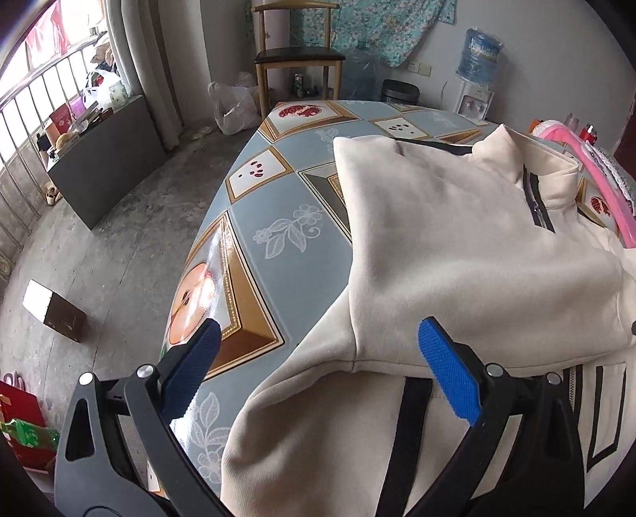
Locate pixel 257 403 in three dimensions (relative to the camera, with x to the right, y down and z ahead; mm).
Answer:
(-31, 74, 103)

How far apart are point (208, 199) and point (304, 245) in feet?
2.695

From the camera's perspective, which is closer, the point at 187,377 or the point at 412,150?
the point at 187,377

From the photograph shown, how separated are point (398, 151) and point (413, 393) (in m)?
0.211

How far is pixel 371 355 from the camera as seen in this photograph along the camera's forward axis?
0.119m

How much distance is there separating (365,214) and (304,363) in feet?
0.367

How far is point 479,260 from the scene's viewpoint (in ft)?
0.524

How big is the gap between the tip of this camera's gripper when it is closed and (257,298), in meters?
0.045

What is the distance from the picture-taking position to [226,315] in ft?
0.475

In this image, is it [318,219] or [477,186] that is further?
[477,186]

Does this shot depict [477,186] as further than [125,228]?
No

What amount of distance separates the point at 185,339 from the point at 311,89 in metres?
1.691

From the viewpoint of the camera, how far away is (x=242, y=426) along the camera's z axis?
9.8cm

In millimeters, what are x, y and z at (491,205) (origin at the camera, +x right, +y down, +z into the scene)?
(175, -51, 202)

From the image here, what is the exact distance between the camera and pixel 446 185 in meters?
0.206

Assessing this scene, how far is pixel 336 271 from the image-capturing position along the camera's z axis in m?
0.164

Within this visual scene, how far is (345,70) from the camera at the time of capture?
1.205m

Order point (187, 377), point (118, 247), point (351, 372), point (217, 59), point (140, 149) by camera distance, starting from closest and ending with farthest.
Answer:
1. point (187, 377)
2. point (351, 372)
3. point (118, 247)
4. point (140, 149)
5. point (217, 59)

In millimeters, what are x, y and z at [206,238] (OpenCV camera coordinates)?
(-98, -14, 196)

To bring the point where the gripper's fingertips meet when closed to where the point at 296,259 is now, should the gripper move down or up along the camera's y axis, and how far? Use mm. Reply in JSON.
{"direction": "up", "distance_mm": 32}

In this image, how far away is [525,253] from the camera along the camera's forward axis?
6.50 inches

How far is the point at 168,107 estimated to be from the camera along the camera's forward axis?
98.6 cm

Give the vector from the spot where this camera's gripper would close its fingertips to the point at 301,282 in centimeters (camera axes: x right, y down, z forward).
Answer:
(-1.2, -1.7, 2.9)

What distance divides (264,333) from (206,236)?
0.357 ft

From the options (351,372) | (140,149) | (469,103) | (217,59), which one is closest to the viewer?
(351,372)

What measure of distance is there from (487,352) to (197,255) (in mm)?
225

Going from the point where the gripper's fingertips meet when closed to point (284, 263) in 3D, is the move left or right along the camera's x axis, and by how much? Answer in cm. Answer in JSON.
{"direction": "left", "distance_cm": 2.4}
